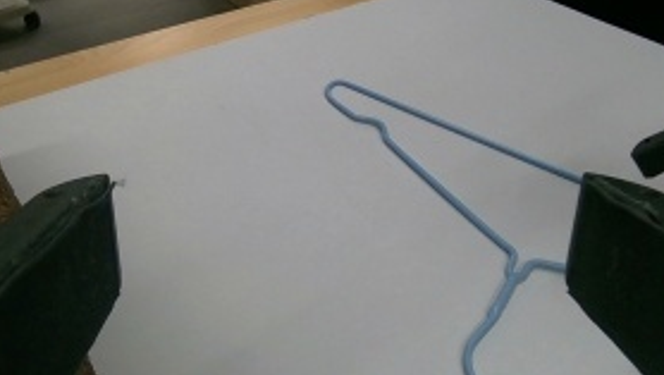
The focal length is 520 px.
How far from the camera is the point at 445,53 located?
1.674 ft

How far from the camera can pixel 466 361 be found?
0.879ft

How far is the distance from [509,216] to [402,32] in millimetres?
263

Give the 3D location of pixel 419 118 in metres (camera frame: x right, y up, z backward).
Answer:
(0.070, 0.057, -0.428)

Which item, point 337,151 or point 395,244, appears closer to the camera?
point 395,244

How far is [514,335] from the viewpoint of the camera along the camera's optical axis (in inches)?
11.23

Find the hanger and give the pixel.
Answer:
(450, 177)

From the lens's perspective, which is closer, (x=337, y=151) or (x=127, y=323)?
(x=127, y=323)

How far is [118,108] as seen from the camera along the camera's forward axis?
400 mm

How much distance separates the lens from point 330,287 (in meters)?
0.295

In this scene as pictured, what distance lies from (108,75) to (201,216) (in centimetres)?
19.4

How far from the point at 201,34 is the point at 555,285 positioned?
414 mm

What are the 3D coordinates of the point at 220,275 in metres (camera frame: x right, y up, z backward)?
(-0.064, -0.050, -0.293)

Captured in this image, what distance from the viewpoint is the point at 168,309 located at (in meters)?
0.273

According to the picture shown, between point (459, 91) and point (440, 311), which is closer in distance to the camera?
point (440, 311)

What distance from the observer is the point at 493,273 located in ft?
1.032

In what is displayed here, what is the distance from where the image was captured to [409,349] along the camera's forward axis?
0.892 feet

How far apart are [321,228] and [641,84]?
0.354m
